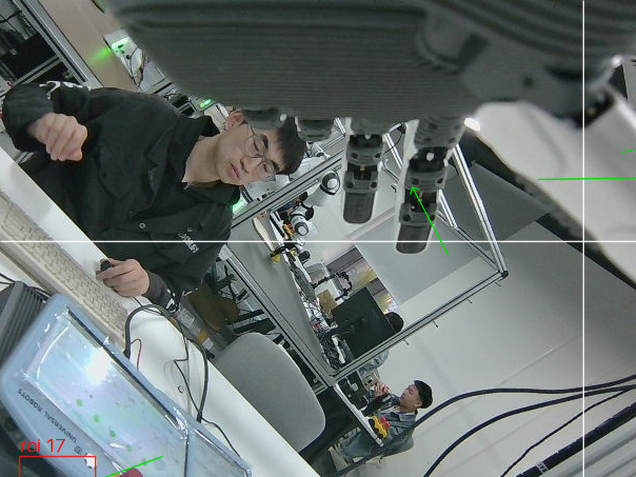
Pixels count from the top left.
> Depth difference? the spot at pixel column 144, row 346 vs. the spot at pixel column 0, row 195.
~19.8cm
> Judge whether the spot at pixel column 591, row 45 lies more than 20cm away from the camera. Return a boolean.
False
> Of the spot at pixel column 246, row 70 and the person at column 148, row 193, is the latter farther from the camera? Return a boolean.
True
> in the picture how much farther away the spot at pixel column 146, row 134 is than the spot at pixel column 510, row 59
~111.0cm
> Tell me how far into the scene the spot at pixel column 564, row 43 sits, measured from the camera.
~7.2cm
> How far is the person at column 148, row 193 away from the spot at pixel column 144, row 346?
~40.9cm
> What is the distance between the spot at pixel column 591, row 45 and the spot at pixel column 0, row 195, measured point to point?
~89.4cm
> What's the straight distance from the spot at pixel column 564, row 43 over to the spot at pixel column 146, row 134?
~122.7cm
